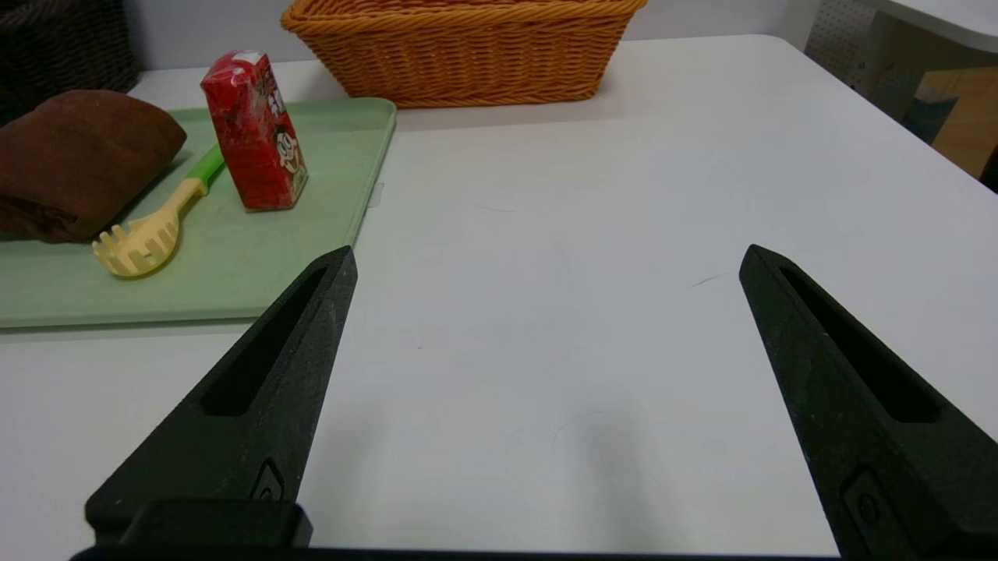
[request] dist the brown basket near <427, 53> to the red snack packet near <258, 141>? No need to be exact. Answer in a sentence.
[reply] The red snack packet near <258, 141> lies at a distance from the brown basket near <427, 53> of about 0.17 meters.
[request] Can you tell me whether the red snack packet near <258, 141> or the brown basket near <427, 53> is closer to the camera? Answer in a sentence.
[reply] Of the two, the red snack packet near <258, 141> and the brown basket near <427, 53>, the one nearest the camera is the red snack packet.
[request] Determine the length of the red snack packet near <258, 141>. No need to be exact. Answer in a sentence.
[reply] The maximum extent of the red snack packet near <258, 141> is roughly 0.10 meters.
